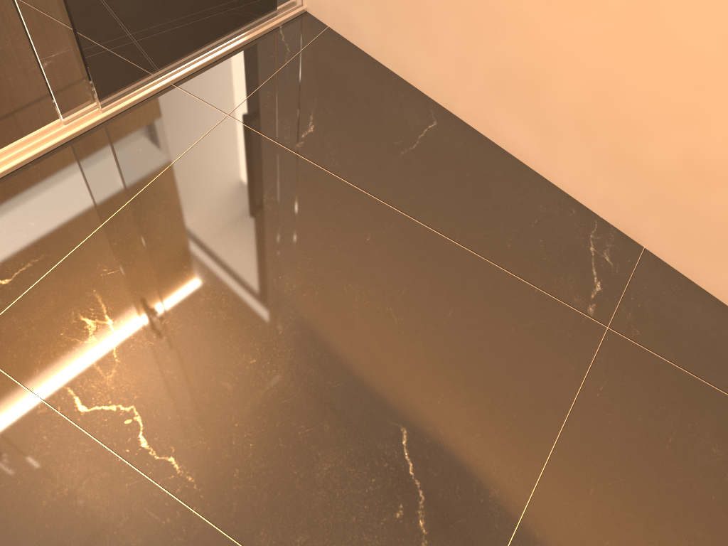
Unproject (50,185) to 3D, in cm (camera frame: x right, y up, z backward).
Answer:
(-90, 25, -181)

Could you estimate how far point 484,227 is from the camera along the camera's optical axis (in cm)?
191

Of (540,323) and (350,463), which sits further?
(540,323)

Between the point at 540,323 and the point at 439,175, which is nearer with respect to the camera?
the point at 540,323

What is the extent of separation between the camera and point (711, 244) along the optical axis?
5.79ft

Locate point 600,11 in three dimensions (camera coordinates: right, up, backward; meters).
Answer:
(0.59, 0.66, -1.59)

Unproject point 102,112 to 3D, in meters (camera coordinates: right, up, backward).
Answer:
(-0.81, 0.50, -1.96)

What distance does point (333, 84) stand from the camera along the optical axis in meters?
2.17

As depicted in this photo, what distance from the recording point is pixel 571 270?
186cm

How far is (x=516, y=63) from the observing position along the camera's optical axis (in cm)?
186

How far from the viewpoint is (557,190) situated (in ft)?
6.63

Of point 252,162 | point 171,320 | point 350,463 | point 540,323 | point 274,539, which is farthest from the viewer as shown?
point 252,162

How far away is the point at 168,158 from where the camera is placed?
1915 millimetres

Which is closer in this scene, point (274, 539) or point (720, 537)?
point (274, 539)

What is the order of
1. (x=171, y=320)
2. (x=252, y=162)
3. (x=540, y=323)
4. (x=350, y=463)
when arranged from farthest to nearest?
(x=252, y=162) > (x=540, y=323) > (x=171, y=320) > (x=350, y=463)

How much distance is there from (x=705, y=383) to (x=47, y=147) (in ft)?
6.50

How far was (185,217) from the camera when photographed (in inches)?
71.1

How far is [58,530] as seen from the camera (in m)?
1.34

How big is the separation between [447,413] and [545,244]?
0.64m

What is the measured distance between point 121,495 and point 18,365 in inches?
16.6

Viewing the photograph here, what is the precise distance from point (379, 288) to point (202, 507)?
715mm

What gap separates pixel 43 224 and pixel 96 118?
0.40 meters

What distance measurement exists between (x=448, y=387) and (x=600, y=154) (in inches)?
32.6
